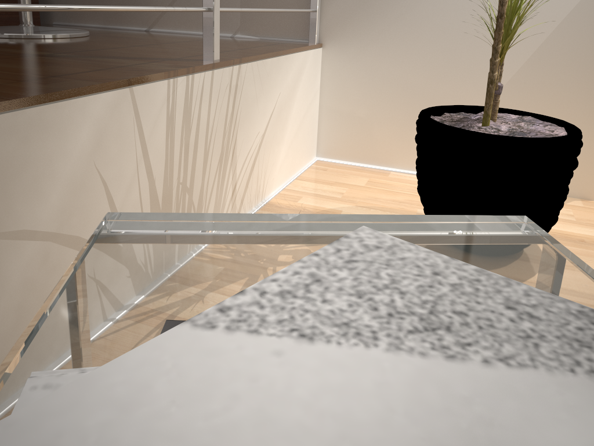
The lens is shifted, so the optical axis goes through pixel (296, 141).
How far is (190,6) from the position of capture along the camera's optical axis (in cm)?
205

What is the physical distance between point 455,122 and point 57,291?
1.12m

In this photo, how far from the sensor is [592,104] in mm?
1627

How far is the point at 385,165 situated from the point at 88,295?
1.65 m

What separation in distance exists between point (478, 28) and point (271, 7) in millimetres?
752

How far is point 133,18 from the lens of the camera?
215 cm

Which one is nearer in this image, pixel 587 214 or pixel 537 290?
pixel 537 290

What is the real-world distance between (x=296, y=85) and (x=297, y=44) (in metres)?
0.19

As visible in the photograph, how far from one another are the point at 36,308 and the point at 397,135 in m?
1.38

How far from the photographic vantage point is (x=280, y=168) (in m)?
1.65

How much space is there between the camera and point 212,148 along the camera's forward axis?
120 centimetres

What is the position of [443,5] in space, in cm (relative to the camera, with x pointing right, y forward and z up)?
(49, 171, 46)

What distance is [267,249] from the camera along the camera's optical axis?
15.9 inches

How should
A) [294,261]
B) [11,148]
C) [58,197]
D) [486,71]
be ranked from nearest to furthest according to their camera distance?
1. [294,261]
2. [11,148]
3. [58,197]
4. [486,71]

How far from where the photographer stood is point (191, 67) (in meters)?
1.07

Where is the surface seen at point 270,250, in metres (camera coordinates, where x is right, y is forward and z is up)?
(-0.02, 0.40, -0.09)

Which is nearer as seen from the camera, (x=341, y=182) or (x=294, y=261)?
(x=294, y=261)

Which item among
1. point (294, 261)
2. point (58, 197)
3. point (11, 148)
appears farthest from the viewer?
point (58, 197)

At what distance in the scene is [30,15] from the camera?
66.5 inches

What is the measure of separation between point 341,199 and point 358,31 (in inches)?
24.8

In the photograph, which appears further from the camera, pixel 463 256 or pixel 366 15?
pixel 366 15

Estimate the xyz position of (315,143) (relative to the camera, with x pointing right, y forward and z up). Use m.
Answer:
(0.07, 1.98, -0.01)

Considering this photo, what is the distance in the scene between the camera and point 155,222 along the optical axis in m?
0.44
